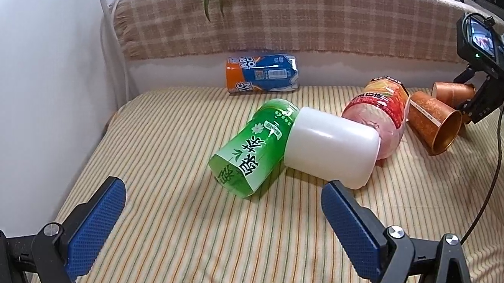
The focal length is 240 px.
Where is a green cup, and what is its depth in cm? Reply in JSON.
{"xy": [251, 148], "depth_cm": 23.6}
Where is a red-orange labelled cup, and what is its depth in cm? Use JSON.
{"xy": [381, 105], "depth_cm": 21.6}
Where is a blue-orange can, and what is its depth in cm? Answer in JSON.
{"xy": [262, 75], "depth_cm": 38.4}
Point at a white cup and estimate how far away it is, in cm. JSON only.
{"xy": [331, 148], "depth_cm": 21.5}
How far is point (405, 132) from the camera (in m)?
0.279
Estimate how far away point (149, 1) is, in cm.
39.1
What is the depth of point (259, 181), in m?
0.231
